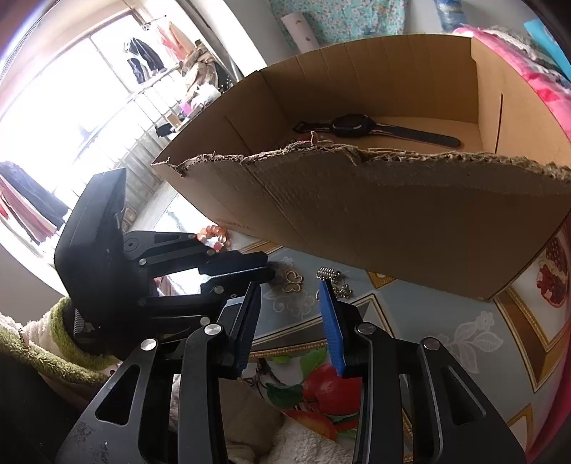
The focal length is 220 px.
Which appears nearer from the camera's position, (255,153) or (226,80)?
(255,153)

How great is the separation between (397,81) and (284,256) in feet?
0.772

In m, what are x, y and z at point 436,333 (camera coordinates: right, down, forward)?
(0.090, 0.061, 0.104)

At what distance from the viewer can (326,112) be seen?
0.281 m

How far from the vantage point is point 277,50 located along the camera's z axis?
1.416 m

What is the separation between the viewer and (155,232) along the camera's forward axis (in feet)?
0.588

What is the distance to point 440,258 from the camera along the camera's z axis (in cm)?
8.7

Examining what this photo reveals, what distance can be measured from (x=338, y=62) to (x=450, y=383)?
0.999 ft

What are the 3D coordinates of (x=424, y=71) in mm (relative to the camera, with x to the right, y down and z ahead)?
(145, -177, 155)

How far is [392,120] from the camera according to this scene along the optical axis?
22.9 cm

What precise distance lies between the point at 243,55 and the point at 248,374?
2032 mm

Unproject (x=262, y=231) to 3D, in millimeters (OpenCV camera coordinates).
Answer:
(-25, -3, 185)

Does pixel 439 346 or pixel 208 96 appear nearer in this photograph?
pixel 439 346

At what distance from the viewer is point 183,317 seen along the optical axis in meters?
0.128

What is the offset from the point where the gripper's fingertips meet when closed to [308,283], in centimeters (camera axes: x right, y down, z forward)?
(1.2, 0.1, 3.7)

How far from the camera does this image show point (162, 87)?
1767 millimetres

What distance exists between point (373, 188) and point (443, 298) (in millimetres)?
99

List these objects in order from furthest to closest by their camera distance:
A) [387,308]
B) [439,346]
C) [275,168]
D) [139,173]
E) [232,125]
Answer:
[139,173], [232,125], [387,308], [275,168], [439,346]

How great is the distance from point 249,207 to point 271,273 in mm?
60

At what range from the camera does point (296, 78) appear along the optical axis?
0.250 metres

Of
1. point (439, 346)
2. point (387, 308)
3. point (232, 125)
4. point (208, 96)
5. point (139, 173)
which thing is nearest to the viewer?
point (439, 346)

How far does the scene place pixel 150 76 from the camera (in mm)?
1435

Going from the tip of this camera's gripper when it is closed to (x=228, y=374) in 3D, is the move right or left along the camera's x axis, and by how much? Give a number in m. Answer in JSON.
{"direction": "left", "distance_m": 0.024}

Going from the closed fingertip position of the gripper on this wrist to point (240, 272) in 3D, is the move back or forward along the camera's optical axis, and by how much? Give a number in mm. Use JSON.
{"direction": "forward", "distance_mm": 36}

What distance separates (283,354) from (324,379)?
3.6cm

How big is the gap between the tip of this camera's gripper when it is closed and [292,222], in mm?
44

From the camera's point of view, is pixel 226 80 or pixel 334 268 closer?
pixel 334 268
